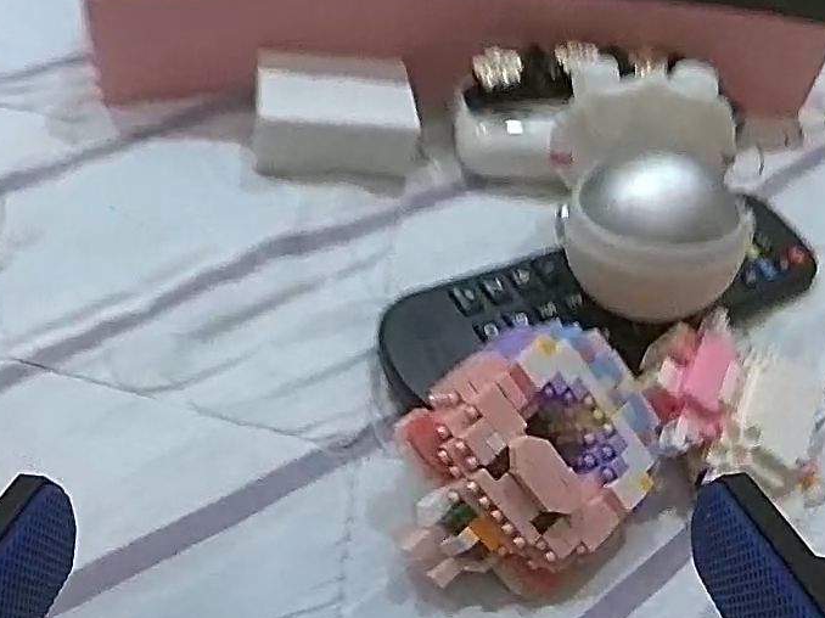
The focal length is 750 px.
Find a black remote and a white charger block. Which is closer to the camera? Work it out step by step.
Black remote: at (431, 329), depth ≈ 18.6 cm
White charger block: at (323, 114), depth ≈ 22.1 cm
Compare the depths: 18.6 < 22.1
Closer to the camera: black remote
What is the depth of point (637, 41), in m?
0.248
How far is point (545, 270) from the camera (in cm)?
19.8
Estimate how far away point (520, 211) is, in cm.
22.9
